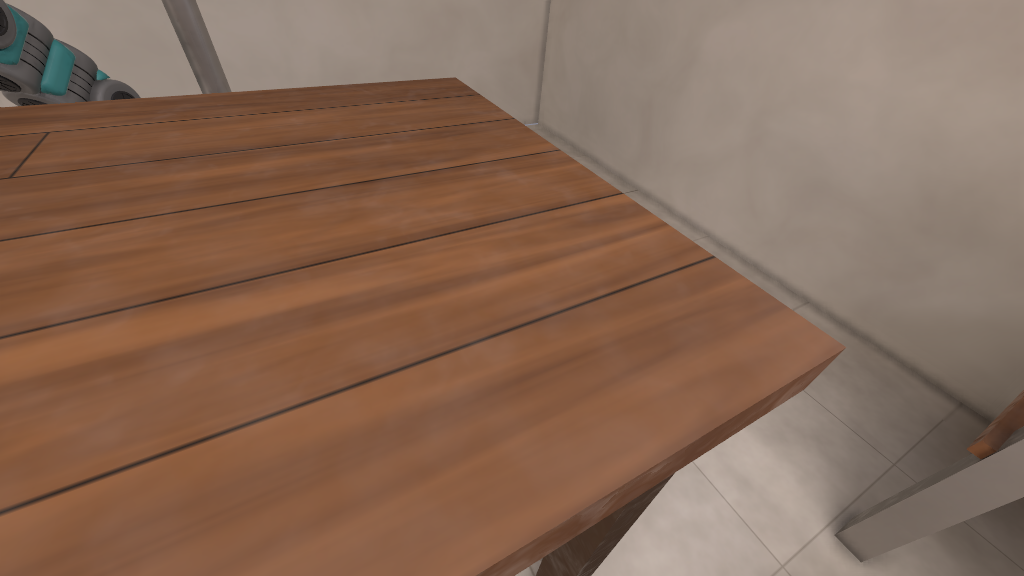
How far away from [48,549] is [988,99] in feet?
5.788

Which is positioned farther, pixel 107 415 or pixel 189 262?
pixel 189 262

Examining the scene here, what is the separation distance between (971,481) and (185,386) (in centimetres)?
110.1

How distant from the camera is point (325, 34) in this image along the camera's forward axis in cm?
197.4

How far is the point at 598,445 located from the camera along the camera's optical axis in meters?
0.197

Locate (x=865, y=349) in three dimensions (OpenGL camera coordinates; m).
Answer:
(1.248, -0.217, -1.356)

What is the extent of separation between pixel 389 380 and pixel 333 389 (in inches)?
1.17

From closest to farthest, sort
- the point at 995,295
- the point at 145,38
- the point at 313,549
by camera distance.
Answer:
the point at 313,549 → the point at 995,295 → the point at 145,38

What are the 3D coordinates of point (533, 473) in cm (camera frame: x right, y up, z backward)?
(1.0, -8.9, -18.4)

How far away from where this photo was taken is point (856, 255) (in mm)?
1348

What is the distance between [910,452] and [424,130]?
1.509m

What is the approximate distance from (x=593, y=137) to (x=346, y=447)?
2.477 metres

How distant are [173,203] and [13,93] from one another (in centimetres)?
62.0

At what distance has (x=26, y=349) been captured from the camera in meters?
0.219

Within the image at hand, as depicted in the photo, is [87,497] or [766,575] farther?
[766,575]

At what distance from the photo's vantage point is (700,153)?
69.59 inches

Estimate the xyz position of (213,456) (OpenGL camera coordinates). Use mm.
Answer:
(-141, -80, -181)

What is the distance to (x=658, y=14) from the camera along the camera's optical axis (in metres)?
1.762

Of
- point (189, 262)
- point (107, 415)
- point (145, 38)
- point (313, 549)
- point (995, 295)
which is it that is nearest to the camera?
point (313, 549)

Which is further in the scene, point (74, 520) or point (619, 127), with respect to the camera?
point (619, 127)

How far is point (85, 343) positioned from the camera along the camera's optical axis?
8.82 inches

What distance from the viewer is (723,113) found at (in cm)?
162.3

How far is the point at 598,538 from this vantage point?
43.8 cm
